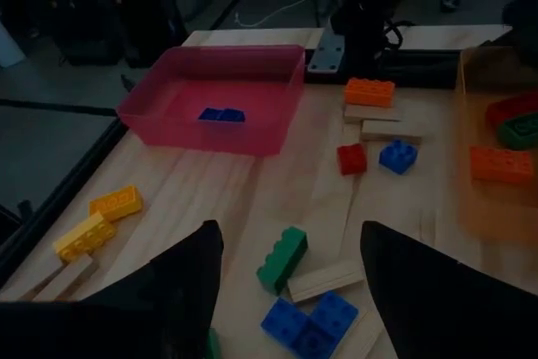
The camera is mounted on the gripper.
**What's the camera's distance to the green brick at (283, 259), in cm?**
31.8 centimeters

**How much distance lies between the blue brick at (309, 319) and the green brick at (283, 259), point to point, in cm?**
6.0 centimeters

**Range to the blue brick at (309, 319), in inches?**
11.3 inches

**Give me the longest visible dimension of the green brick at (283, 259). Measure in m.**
0.067 meters

